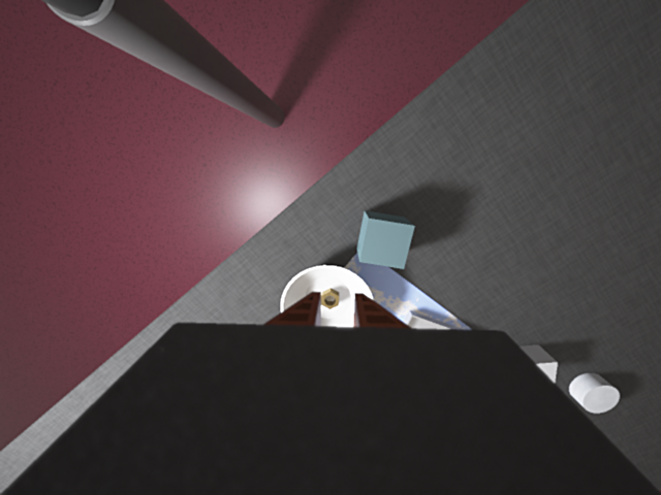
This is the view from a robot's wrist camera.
How far must I translate sideways so my jaws align with the nut located at 329,303 in centimeters? Answer: Left 1.2 cm.
please estimate depth for the bowl located at 323,284
(Unit: centimeters) Answer: 40.8 cm.
Fingertips to the block located at 541,359: how far in centimeters? Answer: 42.8 cm.
How far does the block located at 384,239 sit from the gripper fingertips in centimeters? Answer: 21.7 cm.
To aim at the spot at 467,191, where should the TCP go, across and up or down in centimeters? Answer: Right 16.9 cm and up 2.7 cm.
Along the gripper's forward direction, how far do the fingertips have left to the nut located at 329,303 in centimeters? Answer: 25.0 cm.
